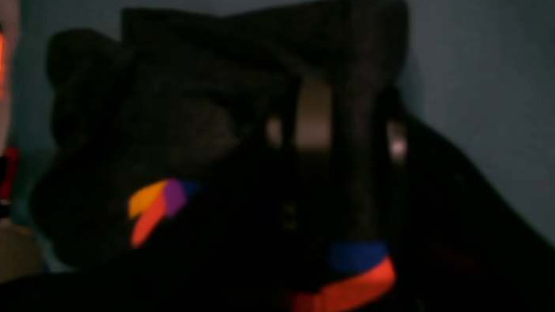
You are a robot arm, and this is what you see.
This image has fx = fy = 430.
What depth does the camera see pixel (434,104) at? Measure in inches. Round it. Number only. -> 4
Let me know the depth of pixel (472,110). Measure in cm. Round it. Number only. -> 10
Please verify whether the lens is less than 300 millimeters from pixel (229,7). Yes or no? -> yes
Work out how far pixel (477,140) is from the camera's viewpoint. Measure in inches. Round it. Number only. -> 4
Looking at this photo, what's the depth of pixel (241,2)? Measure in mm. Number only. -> 180
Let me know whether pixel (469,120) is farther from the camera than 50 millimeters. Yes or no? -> yes
